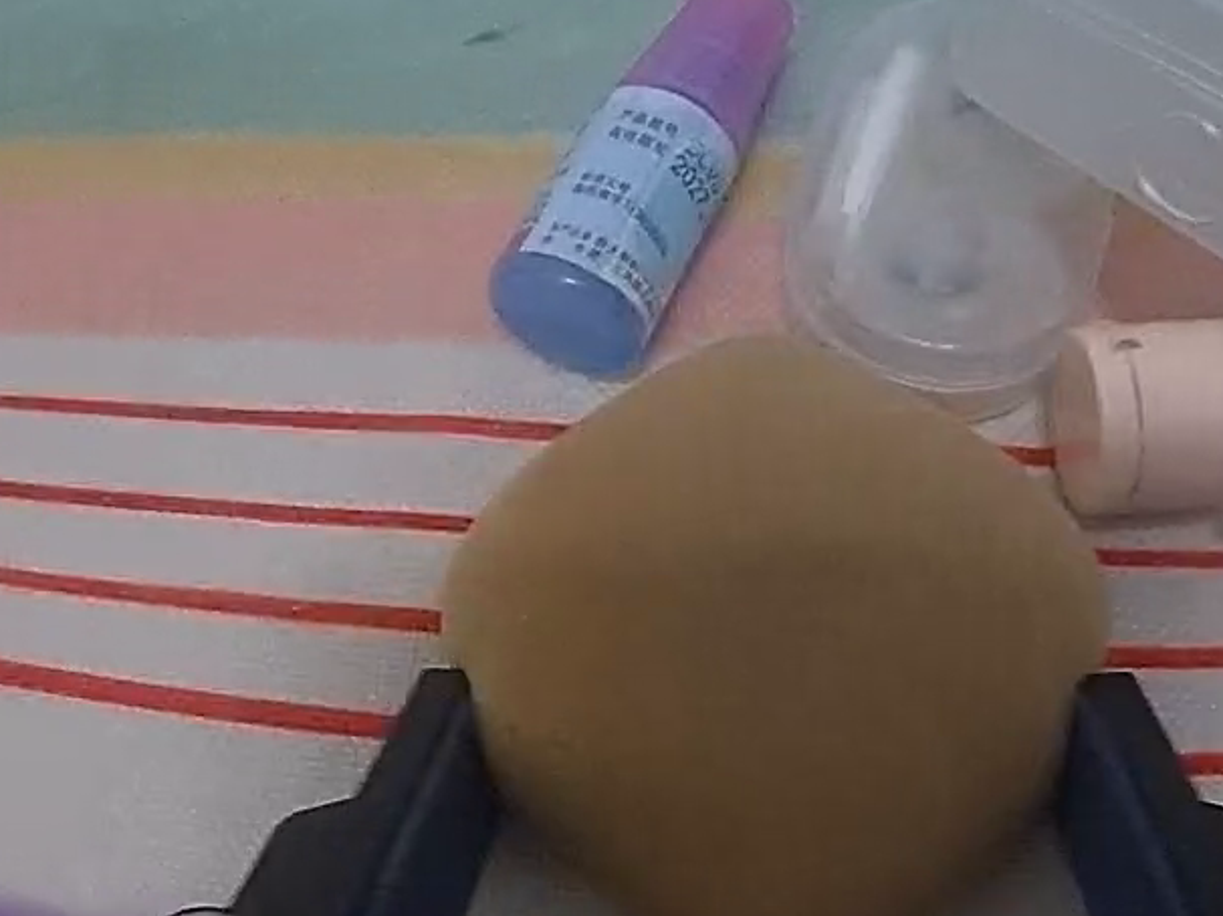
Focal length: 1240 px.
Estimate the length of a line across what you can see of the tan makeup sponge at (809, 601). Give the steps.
True size ≈ 5.4 cm
Edges: (586, 871), (958, 424)
Size in pixels = sqrt((958 - 586)^2 + (871 - 424)^2) = 582 px
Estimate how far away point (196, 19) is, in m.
0.172
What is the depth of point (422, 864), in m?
0.091
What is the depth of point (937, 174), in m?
0.147
